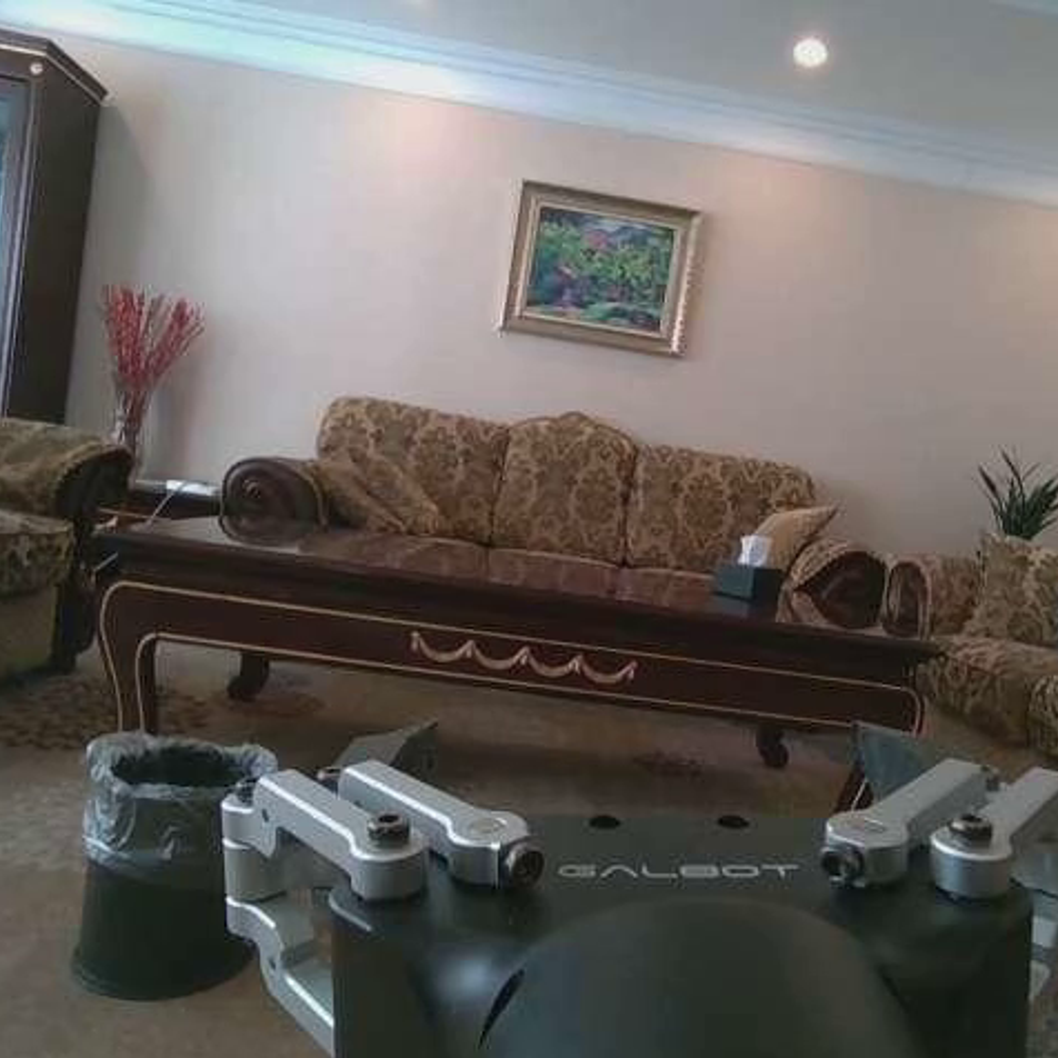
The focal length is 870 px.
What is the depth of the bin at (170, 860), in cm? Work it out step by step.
Physical span: about 34.5 cm
Opposite edges: (157, 1000), (183, 739)
Span in the image = sqrt((183 - 157)^2 + (1000 - 739)^2) = 262 px
Distance from the camera = focal length * physical span / span in the image = 870 * 34.5 / 262 = 114.6 cm
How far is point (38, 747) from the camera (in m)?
1.838
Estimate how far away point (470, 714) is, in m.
2.608
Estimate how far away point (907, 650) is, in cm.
178.0
